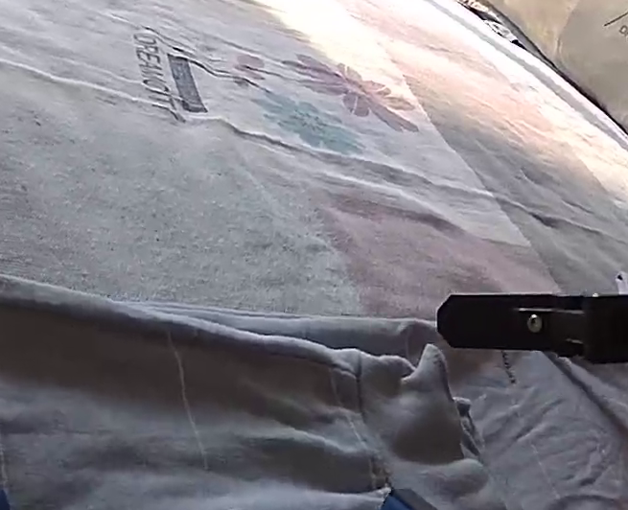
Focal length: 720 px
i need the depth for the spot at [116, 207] 26.2 centimeters
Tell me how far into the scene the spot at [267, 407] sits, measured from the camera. 20.0 centimeters
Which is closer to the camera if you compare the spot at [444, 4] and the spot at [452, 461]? the spot at [452, 461]
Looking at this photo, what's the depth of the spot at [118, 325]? 18.9 centimeters
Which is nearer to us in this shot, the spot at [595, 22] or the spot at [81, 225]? the spot at [81, 225]
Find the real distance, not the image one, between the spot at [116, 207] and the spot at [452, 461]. 15.1 centimeters
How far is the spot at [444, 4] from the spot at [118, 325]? 117.2 centimeters
